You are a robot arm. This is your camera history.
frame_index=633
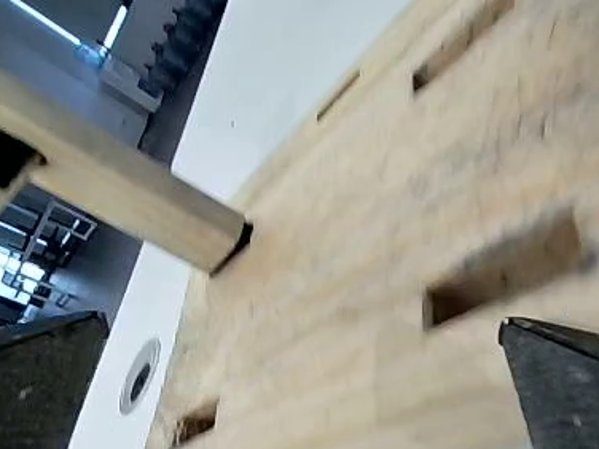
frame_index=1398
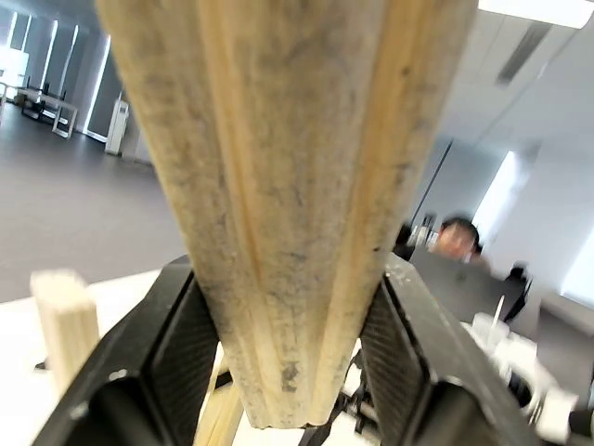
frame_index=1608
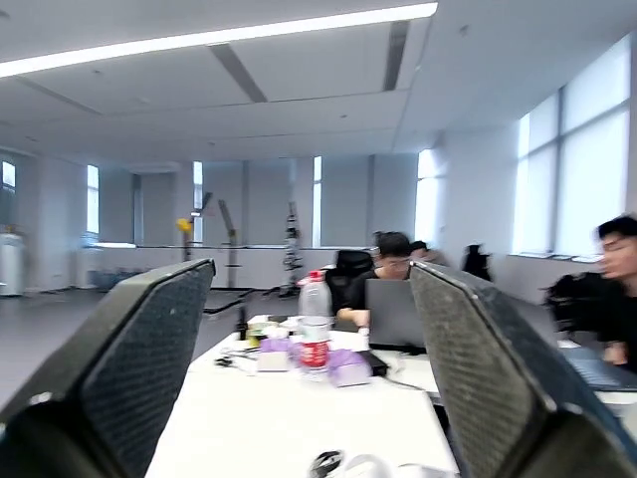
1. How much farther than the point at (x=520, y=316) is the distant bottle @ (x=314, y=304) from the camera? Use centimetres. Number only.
79.2
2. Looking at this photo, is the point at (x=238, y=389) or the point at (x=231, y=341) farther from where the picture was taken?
point at (x=231, y=341)
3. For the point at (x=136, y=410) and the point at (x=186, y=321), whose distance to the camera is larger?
point at (x=186, y=321)
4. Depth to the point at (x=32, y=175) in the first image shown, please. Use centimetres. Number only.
23.2
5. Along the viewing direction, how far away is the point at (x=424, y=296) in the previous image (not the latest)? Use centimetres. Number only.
6.2
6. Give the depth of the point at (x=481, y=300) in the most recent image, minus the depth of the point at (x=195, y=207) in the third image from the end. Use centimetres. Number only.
-17.6
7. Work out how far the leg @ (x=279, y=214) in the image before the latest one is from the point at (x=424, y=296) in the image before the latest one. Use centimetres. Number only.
3.7
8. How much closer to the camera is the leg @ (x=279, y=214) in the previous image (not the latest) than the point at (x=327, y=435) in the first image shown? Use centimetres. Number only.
7.6
